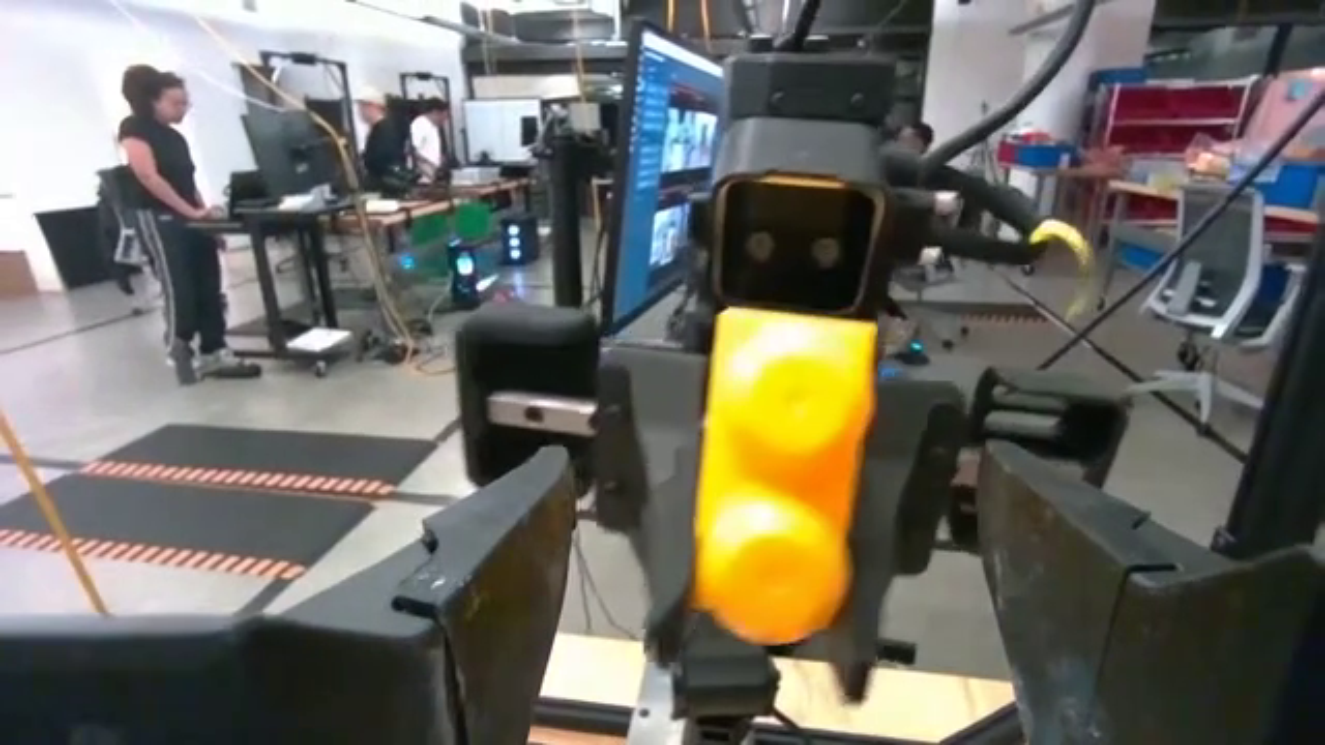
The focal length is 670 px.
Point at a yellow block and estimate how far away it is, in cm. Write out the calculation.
Location: (789, 416)
Edges: (765, 644), (799, 315)
Size in the image = sqrt((799 - 765)**2 + (644 - 315)**2) = 331 px
Real size ~ 6.2 cm
Distance from the camera = focal length * real size / size in the image = 670 * 6.2 / 331 = 12.5 cm
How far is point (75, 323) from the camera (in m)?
4.496
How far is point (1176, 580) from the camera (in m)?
0.061
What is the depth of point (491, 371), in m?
0.203
